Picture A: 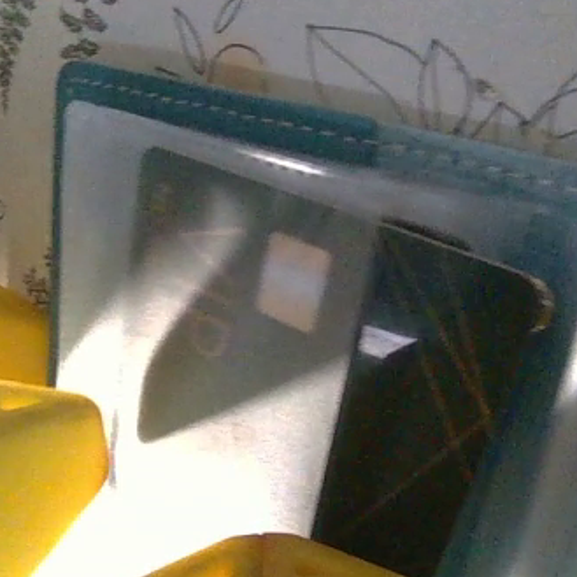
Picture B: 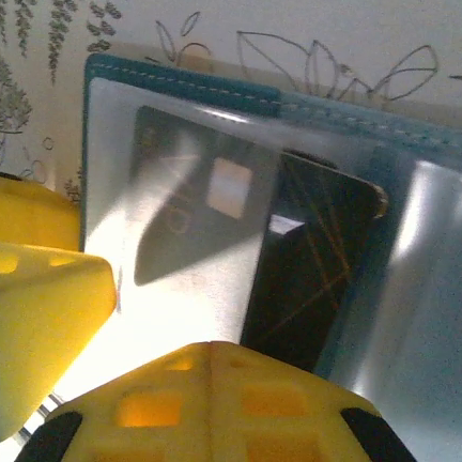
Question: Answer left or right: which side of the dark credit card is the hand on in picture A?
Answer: left

